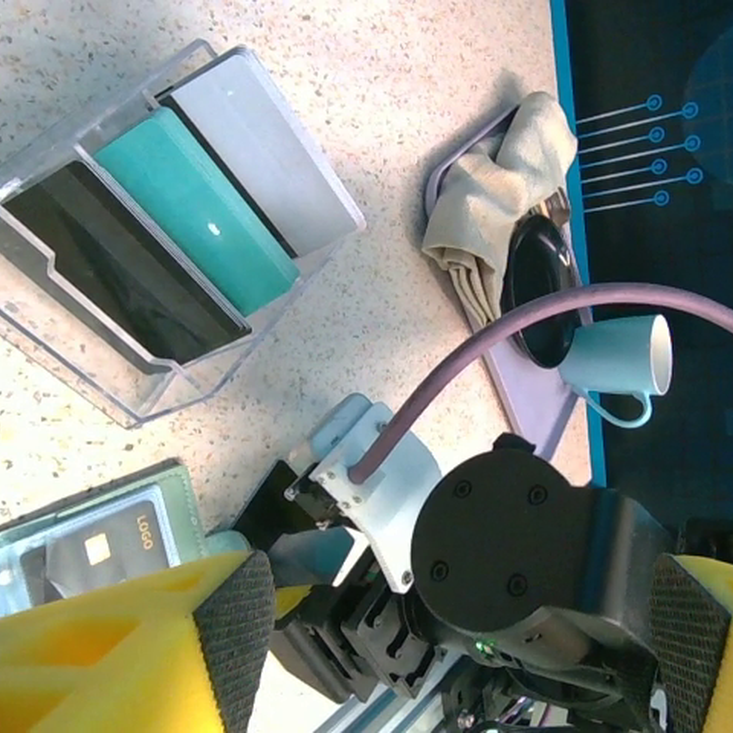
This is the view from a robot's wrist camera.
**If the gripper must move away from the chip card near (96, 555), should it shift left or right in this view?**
right

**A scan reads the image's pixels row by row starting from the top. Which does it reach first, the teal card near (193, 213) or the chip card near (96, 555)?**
the teal card

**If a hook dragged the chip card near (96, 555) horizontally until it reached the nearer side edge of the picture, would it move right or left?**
left

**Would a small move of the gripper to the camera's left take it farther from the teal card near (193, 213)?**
no

